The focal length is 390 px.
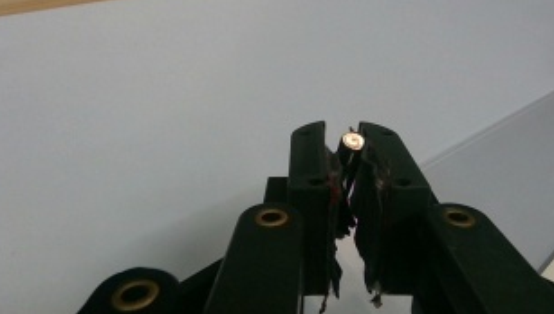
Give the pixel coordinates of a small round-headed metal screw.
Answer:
(352, 143)

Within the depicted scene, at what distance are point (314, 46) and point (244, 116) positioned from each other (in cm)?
7.6

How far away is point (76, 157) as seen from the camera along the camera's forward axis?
0.537 feet

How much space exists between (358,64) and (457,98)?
0.06m

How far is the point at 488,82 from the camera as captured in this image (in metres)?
0.23

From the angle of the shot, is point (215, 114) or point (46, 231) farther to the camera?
point (215, 114)

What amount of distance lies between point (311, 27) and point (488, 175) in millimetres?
138

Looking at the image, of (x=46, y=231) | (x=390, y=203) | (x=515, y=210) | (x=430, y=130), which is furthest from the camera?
(x=430, y=130)

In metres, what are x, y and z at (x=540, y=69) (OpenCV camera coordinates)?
(0.177, -0.059, 0.247)

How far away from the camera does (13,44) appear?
0.20 meters

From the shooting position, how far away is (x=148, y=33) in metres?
0.22

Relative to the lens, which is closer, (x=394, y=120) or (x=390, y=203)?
(x=390, y=203)

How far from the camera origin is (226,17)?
244 millimetres

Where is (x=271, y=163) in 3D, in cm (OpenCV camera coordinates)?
(-0.2, 0.3, 17.1)

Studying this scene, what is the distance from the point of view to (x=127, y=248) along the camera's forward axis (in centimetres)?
14.1

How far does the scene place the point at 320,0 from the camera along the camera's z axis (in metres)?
0.27

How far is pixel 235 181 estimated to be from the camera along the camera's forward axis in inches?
6.44
